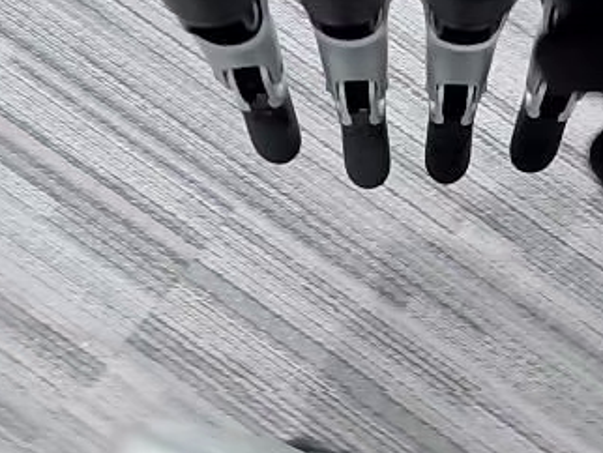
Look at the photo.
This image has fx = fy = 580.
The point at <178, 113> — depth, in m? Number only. 0.625
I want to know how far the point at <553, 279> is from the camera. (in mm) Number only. 533
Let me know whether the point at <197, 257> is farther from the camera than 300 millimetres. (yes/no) Yes
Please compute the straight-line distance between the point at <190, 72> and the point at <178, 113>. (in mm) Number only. 44
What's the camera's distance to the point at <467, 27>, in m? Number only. 0.137
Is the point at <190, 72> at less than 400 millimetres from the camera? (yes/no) No
